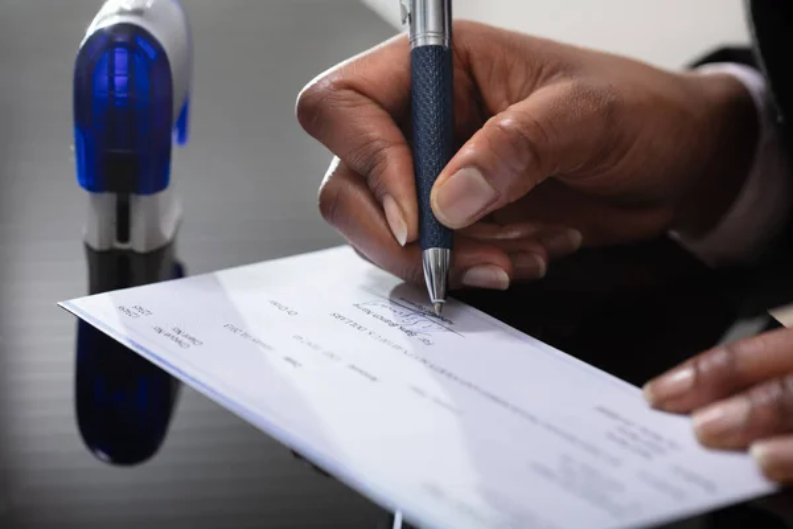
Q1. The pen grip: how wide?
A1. 11 mm

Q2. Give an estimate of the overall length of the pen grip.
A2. 54 mm

